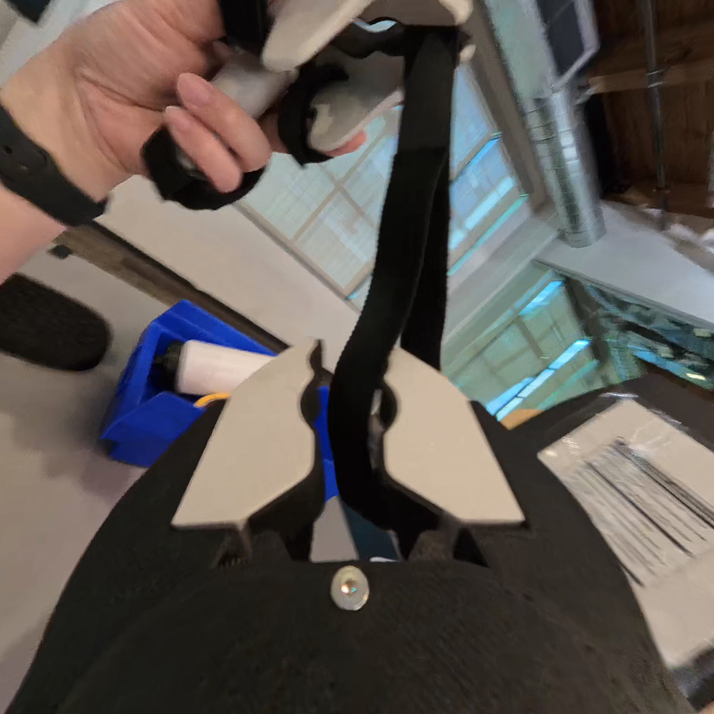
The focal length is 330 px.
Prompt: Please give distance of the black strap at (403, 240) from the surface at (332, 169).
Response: approx. 2.98 m

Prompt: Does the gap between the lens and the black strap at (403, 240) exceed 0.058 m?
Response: yes

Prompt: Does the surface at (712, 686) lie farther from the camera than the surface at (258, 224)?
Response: no

